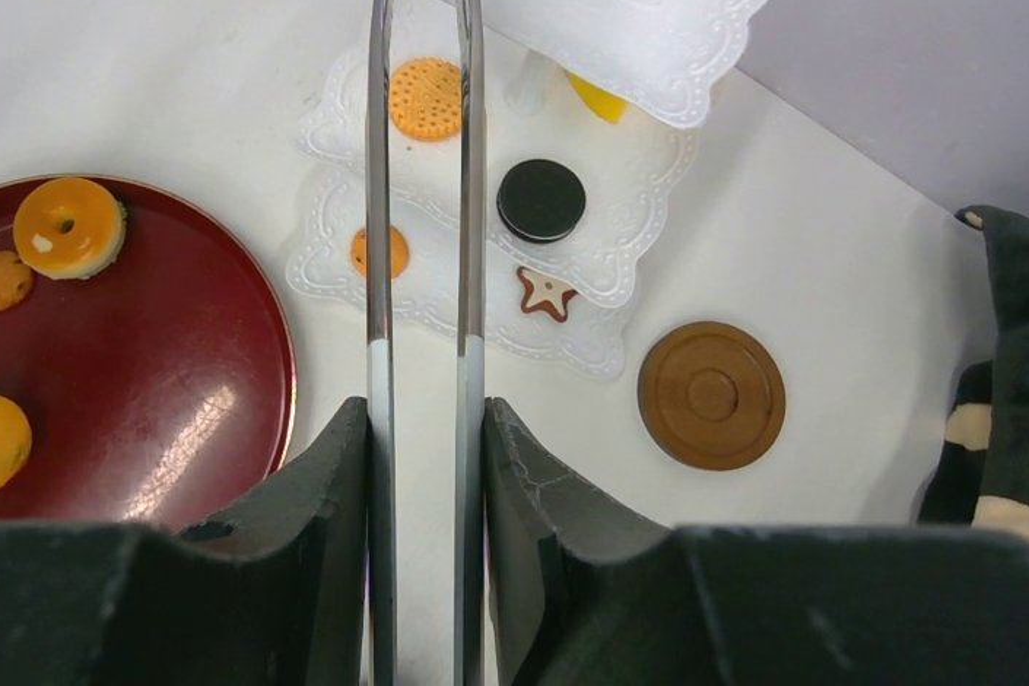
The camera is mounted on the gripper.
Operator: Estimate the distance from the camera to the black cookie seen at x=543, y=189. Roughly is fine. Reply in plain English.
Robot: The black cookie seen at x=543, y=189 sits 0.33 m from the camera.
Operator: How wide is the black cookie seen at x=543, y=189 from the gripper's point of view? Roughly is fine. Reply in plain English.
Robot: Width-wise, the black cookie seen at x=543, y=189 comes in at 0.04 m.
